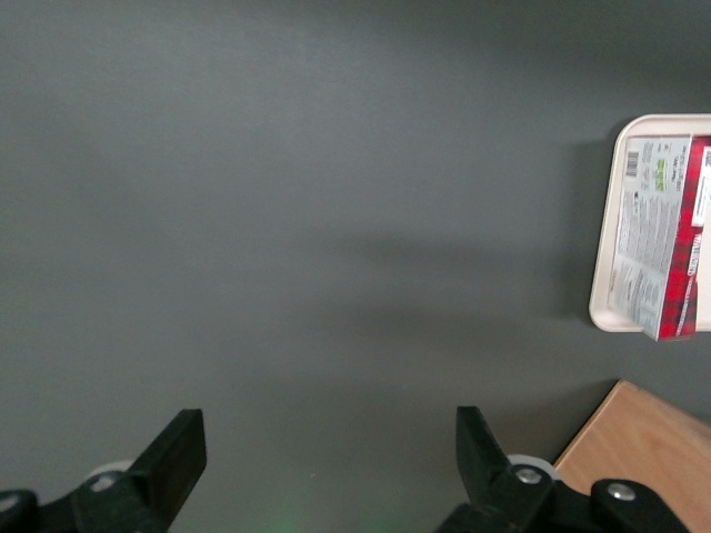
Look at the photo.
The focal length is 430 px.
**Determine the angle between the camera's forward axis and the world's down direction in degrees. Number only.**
16

